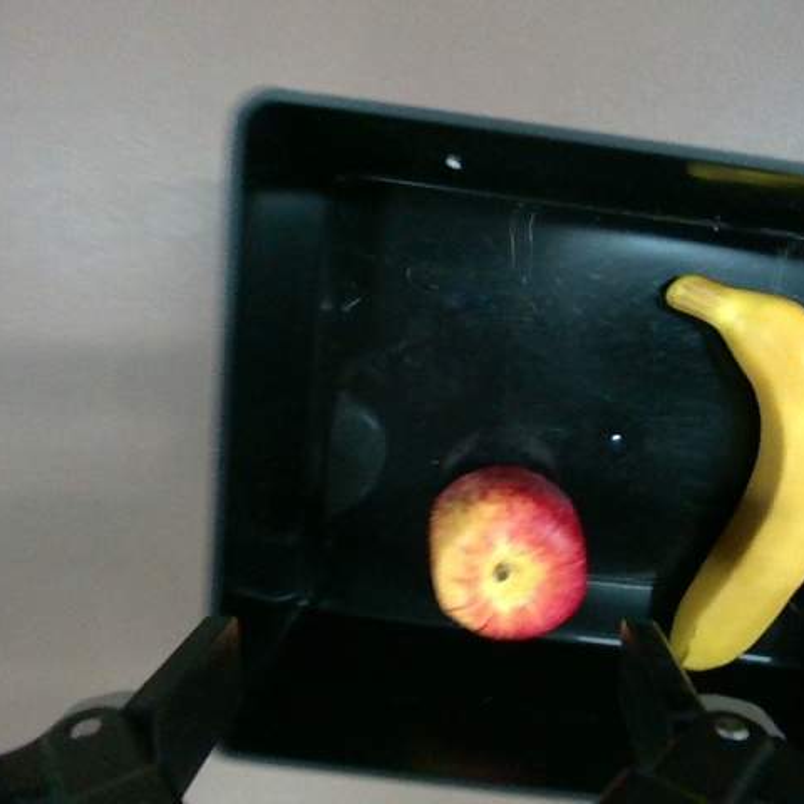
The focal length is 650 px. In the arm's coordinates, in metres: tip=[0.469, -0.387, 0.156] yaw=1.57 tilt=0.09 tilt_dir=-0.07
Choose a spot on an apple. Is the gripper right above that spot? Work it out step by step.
Apple: at (508, 553)
Spot straight below the gripper: (448, 508)
Error right in the picture ≈ 0.025 m
Error up in the picture ≈ -0.015 m
Picture right, in the arm's axes = (cos(yaw), sin(yaw)) = (cos(1.57), sin(1.57)) = (0.001, 1.000)
Picture up, in the arm's axes = (-sin(yaw), cos(yaw)) = (-1.000, 0.001)
Move = error right × picture right + error up × picture up = 0.025 × (0.001, 1.000) + (-0.015) × (-1.000, 0.001) = (0.015, 0.025) m
New position = tip + move = (0.469, -0.387) + (0.015, 0.025) = (0.484, -0.362) m
Length of the move = √(0.015² + 0.025²) = 0.029 m
Lined up (within 0.02 m)? 0.029 ≥ 0.02, so no
